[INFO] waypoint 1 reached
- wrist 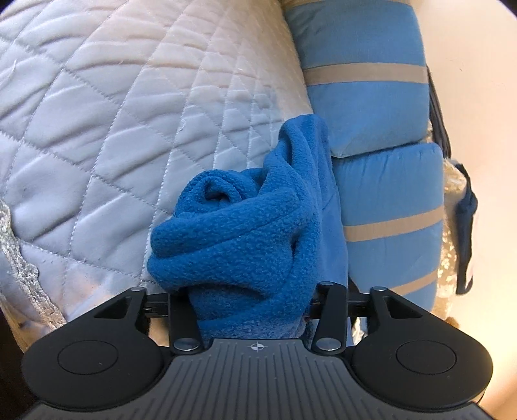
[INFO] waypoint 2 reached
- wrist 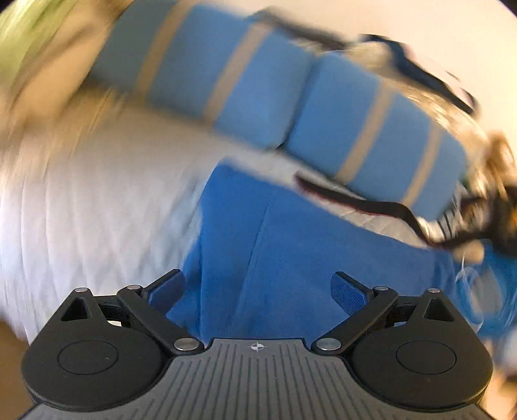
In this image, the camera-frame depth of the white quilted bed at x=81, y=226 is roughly 0.234 m.
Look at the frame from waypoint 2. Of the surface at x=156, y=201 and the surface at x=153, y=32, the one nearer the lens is the surface at x=156, y=201.
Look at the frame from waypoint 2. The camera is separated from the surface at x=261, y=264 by 0.273 m.
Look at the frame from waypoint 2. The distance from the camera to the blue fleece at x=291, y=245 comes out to 0.303 m.
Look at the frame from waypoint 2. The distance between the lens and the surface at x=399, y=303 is 0.082 m.
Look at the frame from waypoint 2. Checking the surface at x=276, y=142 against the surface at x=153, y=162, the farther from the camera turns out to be the surface at x=276, y=142.
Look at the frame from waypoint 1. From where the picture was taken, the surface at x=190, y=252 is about 0.085 m away.
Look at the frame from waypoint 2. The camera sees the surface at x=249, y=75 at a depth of 0.504 m.
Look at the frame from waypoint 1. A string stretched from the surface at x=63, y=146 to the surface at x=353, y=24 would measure 0.562 m.
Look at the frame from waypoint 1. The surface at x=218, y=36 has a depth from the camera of 0.163 m.
